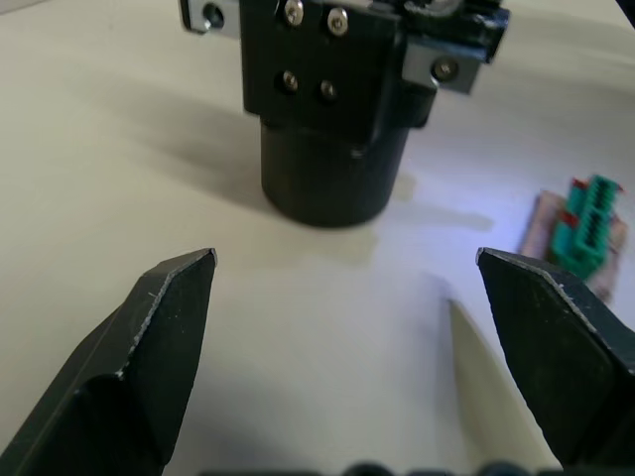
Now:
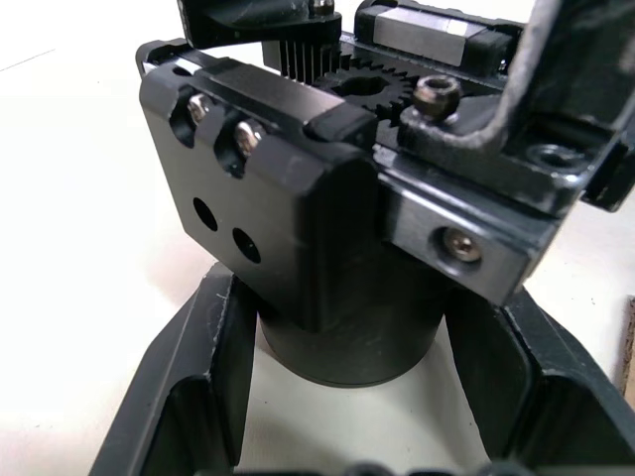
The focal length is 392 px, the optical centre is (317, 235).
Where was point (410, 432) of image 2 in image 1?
[380, 266]
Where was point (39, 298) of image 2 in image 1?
[98, 184]
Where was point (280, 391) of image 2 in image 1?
[290, 243]
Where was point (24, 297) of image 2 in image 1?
[86, 182]
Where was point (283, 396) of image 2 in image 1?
[293, 246]
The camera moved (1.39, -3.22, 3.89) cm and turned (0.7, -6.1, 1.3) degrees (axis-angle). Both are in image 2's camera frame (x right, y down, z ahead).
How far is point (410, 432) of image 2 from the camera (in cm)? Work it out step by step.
Match in image 1: (380, 266)
Lens distortion: small
Without the rotation = (380, 266) rotated by (-0.7, 6.1, -1.3) degrees = (425, 270)
Shift in y = 270 − 432 = -162 px
Pixels from centre = 270 − 235 = 35 px
Depth = (focal length × move down − pixels from centre × move ahead) / shift = (392 × (-3.22) − 35 × 3.89) / (-162) = (-1262.24 − 136.15) / (-162) = -1398.39 / (-162) = 8.6 cm
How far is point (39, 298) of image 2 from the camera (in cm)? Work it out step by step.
Match in image 1: (98, 184)
Lens distortion: small
Without the rotation = (98, 184) rotated by (-0.7, 6.1, -1.3) degrees = (149, 196)
Shift in x = 149 − 39 = 110 px
Pixels from centre = 149 − 317 = -168 px
Depth = (focal length × move right − pixels from centre × move ahead) / shift = (392 × 1.39 − (-168) × 3.89) / 110 = (544.88 − (-653.52)) / 110 = 1198.4 / 110 = 10.9 cm
